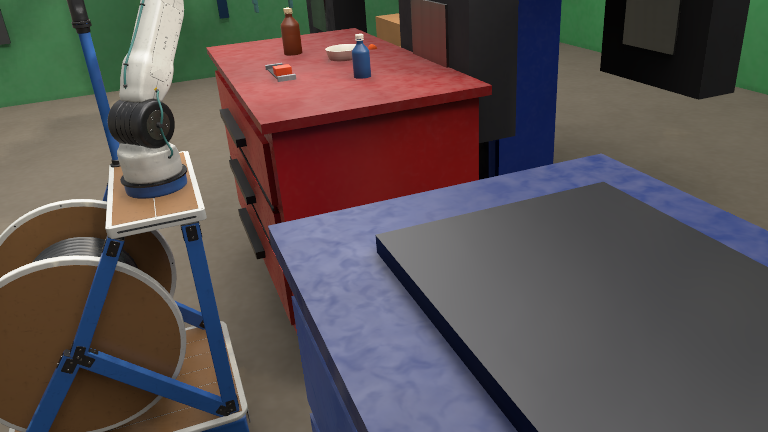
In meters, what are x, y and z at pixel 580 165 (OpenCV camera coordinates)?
(0.369, -0.095, 1.184)

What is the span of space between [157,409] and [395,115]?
3.835 feet

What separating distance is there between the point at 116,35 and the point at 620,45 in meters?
5.32

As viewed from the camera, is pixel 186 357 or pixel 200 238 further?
pixel 186 357

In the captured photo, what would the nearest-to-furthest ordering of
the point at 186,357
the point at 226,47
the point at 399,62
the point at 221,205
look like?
the point at 186,357
the point at 399,62
the point at 226,47
the point at 221,205

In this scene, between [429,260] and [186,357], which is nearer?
[429,260]

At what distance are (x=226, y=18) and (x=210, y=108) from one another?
1504 mm

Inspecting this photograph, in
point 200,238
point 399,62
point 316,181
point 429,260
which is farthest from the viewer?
point 399,62

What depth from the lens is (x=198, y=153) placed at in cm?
461.2

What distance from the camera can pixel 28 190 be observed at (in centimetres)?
416.9

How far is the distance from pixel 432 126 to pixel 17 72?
5802 mm

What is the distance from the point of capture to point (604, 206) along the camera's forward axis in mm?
953

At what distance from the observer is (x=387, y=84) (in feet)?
6.71

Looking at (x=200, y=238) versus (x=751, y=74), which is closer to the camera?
(x=200, y=238)

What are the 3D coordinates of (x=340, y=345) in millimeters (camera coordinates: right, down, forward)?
(-51, 152, 738)

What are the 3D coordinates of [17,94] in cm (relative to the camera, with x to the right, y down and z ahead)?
(-366.0, -121.3, 630.0)

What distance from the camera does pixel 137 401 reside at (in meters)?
1.84

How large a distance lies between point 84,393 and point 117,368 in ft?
0.47

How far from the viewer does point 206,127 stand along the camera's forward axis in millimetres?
5193

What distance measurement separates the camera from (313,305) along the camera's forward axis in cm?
81.8

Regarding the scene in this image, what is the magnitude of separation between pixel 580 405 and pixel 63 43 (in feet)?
22.55

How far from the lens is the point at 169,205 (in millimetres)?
1675

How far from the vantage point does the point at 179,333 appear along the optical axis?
1.80 meters
